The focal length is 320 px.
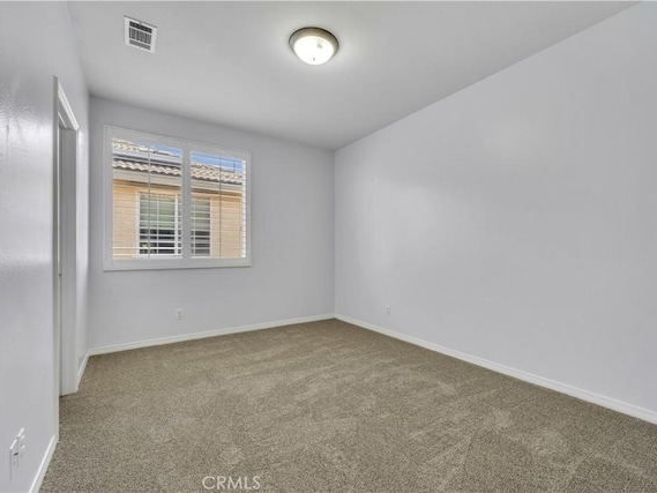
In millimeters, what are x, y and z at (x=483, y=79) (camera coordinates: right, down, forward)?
(1496, -1612, 3054)

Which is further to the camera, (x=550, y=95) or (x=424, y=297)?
(x=424, y=297)

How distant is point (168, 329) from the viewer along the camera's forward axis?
3.97 m

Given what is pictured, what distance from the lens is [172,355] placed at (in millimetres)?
3542

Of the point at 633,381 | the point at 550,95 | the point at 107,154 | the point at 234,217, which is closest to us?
the point at 633,381

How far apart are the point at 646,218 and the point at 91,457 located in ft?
12.1

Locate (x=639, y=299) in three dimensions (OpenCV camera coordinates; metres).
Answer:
(2.12, 0.36, 2.10)

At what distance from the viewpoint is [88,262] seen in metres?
3.51

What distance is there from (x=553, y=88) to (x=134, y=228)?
14.2 feet

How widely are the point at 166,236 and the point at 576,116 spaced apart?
13.9 ft

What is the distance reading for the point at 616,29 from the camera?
219cm

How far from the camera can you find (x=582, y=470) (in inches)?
64.6

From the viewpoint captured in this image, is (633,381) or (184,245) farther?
(184,245)

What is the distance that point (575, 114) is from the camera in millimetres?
2409

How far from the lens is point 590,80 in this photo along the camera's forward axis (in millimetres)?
2323

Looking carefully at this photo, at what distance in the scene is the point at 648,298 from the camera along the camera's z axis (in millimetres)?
2065

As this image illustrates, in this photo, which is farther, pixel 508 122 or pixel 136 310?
pixel 136 310

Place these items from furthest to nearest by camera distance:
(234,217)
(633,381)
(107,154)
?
(234,217), (107,154), (633,381)

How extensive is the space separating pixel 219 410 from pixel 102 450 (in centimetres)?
67

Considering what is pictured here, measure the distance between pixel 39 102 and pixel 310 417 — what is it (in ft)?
7.88

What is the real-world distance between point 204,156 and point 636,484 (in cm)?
472

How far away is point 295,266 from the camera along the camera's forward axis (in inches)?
195

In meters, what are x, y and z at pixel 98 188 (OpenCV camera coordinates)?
(-2.43, -0.61, 3.58)
